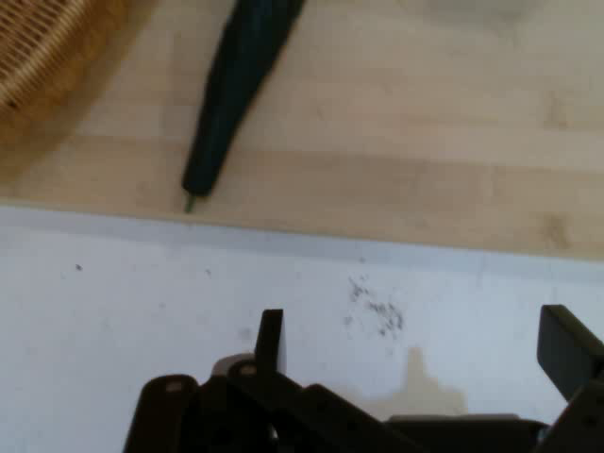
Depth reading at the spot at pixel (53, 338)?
0.353 meters
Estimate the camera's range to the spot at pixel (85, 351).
0.349 meters
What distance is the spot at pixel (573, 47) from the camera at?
0.353 meters
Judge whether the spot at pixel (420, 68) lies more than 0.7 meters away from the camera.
Nope
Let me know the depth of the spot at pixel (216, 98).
0.342 meters
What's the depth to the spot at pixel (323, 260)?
0.346 meters
